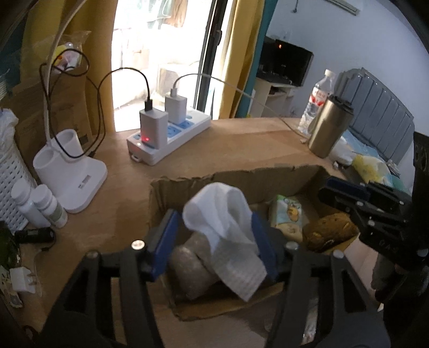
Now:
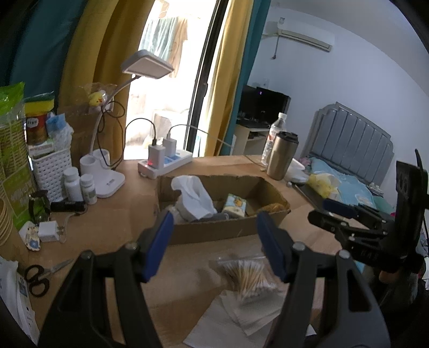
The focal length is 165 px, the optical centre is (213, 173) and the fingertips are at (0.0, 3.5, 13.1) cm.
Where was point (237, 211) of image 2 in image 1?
[293, 232]
